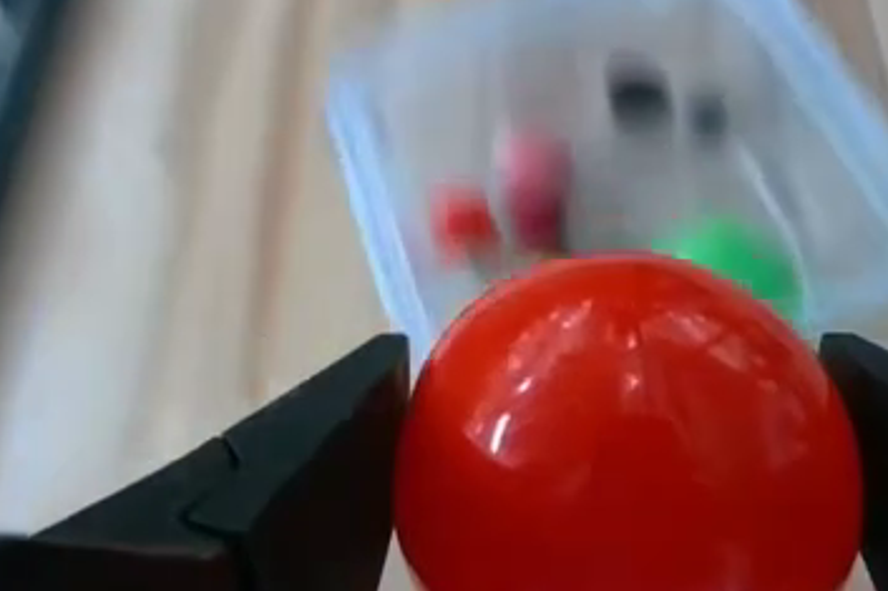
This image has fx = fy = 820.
Q: What's the distance from the claw tips to the red ball near [632, 496] in centimetres? Digits only.
A: 2.9
